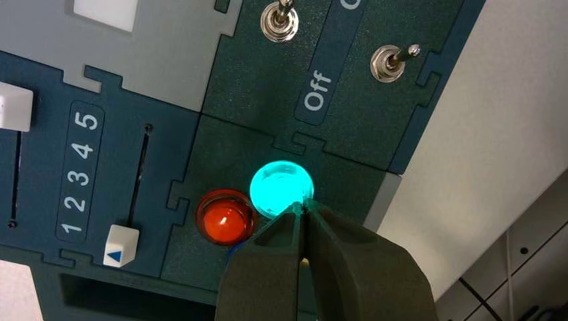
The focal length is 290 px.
### Would a gripper entering from the left border of the photo reach the slider handle sooner than one entering from the right border?
yes

### Moving a pointer rightward across the image, is the slider handle reached after the red button located at (225,218)?
no

